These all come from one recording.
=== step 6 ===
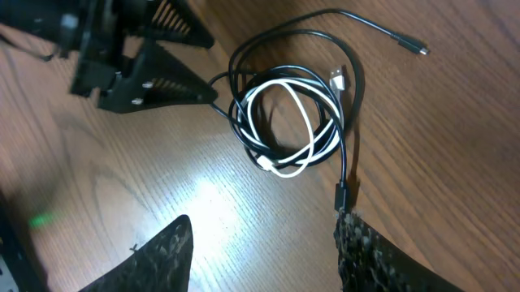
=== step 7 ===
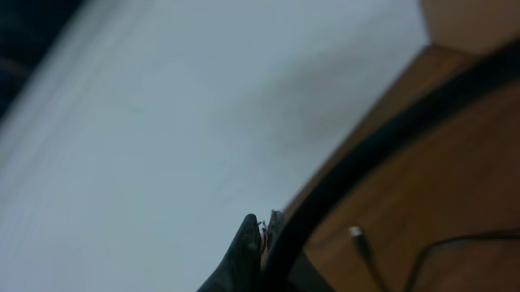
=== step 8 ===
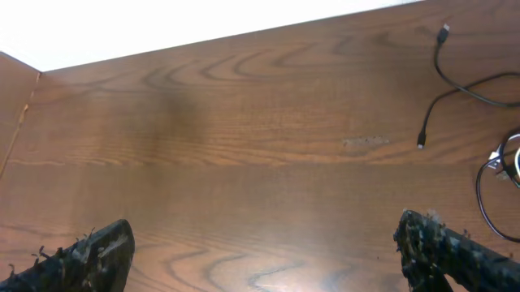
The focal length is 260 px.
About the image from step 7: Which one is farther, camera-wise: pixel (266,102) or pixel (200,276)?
Pixel (200,276) is the farther one.
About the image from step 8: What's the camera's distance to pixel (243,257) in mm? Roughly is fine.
Estimated at 513 millimeters.
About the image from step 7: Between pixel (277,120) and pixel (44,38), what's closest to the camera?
Pixel (44,38) is closer.
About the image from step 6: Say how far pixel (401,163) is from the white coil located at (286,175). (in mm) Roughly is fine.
Best guess: 112 millimeters.
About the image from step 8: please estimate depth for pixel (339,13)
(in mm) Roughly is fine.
Somewhere near 599 millimeters.
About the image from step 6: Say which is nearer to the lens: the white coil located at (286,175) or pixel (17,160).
The white coil located at (286,175) is the nearer one.
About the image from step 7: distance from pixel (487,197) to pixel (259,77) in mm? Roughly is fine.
It comes to 312 millimeters.
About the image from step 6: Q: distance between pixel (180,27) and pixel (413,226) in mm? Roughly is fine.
That's roughly 286 millimeters.
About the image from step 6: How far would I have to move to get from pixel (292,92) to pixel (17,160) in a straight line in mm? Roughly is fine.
I get 416 millimeters.
